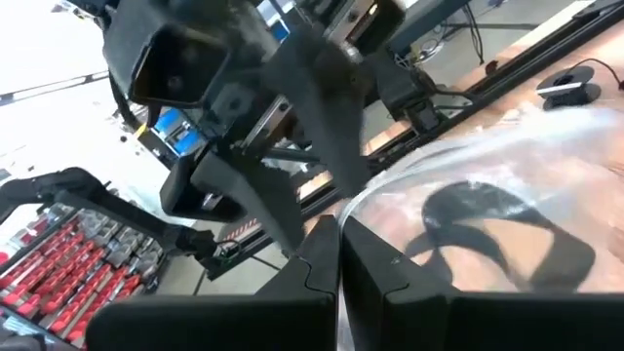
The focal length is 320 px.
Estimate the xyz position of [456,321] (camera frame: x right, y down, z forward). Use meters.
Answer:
(0.018, 0.018, 0.038)

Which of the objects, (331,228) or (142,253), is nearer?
(331,228)

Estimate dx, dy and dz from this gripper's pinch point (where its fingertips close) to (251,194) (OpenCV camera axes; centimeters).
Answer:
(-4.7, -0.7, 8.7)

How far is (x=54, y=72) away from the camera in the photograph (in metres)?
3.421

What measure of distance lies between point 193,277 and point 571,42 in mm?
3352

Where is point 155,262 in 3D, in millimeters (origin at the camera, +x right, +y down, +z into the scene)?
(-1853, 1053, 3794)

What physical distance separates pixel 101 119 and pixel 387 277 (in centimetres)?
456.4

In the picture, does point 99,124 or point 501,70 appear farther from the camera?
point 99,124

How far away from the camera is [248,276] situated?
96.56 inches

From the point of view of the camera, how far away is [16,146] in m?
3.244

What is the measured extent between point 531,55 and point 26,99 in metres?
4.417

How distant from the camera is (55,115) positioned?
348.8cm

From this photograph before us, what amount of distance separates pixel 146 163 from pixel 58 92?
119.8 centimetres

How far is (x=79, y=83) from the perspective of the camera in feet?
11.990

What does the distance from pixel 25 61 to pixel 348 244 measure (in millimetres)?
4418

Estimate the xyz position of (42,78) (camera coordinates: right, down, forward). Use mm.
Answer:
(-2849, -1034, 3346)

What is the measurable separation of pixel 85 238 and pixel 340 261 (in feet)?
13.638

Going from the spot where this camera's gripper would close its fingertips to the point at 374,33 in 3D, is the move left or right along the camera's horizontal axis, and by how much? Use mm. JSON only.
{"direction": "right", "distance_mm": 27}

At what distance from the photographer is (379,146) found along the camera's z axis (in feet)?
2.406

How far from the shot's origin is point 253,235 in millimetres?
801

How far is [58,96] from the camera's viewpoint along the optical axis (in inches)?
139.09

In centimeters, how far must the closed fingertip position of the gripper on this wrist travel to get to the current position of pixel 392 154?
56.6

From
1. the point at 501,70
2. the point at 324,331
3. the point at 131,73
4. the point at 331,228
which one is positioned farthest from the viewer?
the point at 501,70

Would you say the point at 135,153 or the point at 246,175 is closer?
the point at 246,175

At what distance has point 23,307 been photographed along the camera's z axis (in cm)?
270.5

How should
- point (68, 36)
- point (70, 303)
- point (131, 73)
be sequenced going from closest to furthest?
point (131, 73) → point (70, 303) → point (68, 36)

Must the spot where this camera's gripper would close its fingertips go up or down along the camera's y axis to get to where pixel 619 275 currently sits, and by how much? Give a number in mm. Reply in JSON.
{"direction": "down", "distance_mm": 68}
